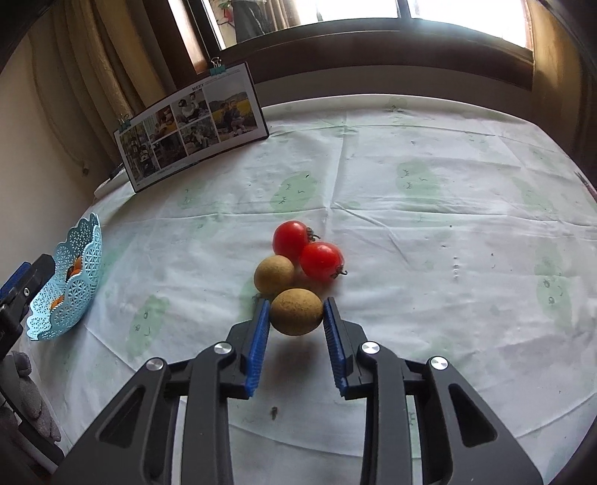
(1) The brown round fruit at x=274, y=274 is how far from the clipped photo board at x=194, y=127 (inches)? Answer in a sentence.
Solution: Taking depth into account, the clipped photo board at x=194, y=127 and the brown round fruit at x=274, y=274 are 13.1 in apart.
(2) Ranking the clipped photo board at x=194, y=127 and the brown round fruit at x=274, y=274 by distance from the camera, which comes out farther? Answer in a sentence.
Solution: Of the clipped photo board at x=194, y=127 and the brown round fruit at x=274, y=274, the one sitting further away is the clipped photo board.
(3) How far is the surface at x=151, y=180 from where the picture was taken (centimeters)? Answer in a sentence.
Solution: The surface at x=151, y=180 appears at a camera distance of 37.0 cm.
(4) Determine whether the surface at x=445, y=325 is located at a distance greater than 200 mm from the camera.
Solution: No
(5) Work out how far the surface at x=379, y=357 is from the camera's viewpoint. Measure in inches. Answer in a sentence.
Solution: The surface at x=379, y=357 lies at roughly 2.8 in from the camera.
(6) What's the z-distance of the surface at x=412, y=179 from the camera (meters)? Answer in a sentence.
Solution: From where the picture was taken, the surface at x=412, y=179 is about 0.200 m away.
